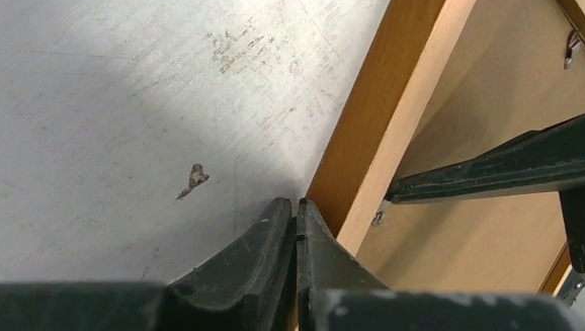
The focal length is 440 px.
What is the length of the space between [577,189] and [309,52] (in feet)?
0.39

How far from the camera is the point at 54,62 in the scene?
0.09m

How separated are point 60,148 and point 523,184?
13.2 centimetres

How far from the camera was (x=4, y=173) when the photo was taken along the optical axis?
0.314 feet

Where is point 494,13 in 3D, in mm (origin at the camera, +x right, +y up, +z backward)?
(79, 59, -165)

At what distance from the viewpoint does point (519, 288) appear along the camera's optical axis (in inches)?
13.38

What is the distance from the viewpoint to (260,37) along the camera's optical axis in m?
0.12

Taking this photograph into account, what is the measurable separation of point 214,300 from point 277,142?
0.250 feet

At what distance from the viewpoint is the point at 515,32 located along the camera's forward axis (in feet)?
0.59

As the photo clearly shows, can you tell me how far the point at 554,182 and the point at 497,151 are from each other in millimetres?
20

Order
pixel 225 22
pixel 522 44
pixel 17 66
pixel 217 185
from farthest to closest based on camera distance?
pixel 522 44
pixel 217 185
pixel 225 22
pixel 17 66

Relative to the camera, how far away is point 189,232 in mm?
133

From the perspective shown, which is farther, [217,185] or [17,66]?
[217,185]

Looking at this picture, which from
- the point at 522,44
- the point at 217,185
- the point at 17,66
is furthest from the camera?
the point at 522,44

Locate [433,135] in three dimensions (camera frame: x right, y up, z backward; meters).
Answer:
(0.058, 0.012, -0.176)

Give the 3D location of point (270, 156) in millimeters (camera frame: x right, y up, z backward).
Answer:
(-7, 3, -139)

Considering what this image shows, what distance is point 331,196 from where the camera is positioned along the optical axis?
0.490ft

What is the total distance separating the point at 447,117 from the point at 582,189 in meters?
0.06

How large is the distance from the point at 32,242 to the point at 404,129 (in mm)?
110

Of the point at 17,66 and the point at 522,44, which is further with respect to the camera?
the point at 522,44

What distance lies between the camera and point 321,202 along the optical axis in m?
0.15

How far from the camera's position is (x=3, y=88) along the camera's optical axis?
0.09 m

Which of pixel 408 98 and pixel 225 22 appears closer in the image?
pixel 225 22
